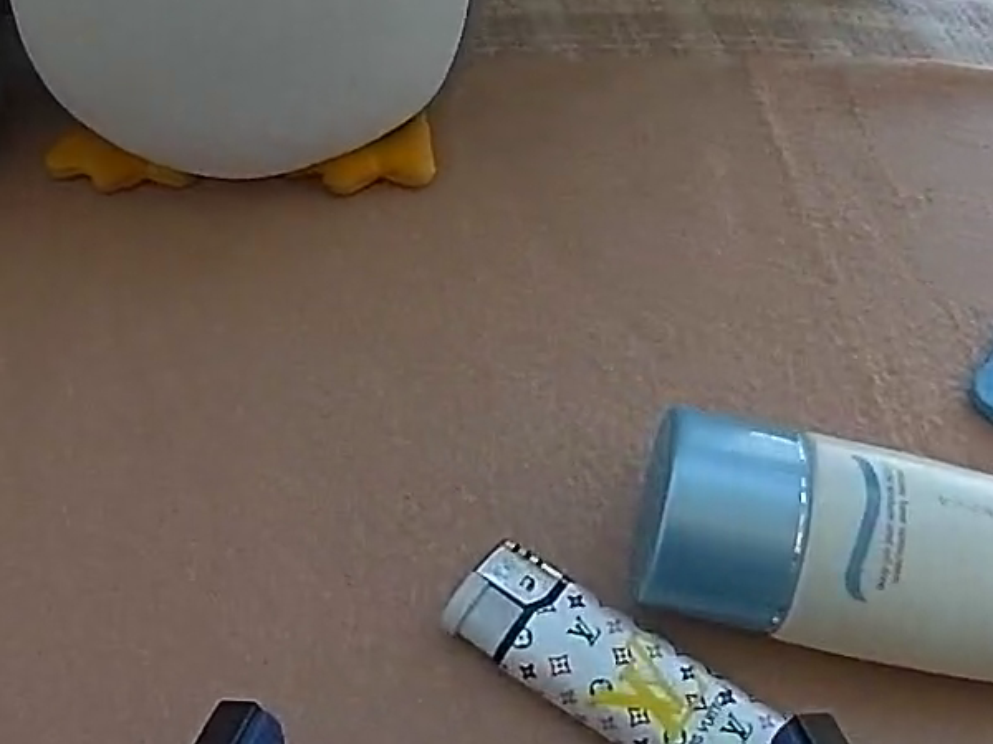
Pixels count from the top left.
**Question:** open gripper how much for the grey cap near <727, 503>?
**Answer:** 3.3 centimeters

**Question:** Compute the depth of the patterned tube near <580, 653> in camera coordinates.
**Answer:** 19.2 centimeters

**Question:** Give me the range from the camera to the white sunscreen bottle near <818, 541>.
**Answer:** 19.0 centimeters

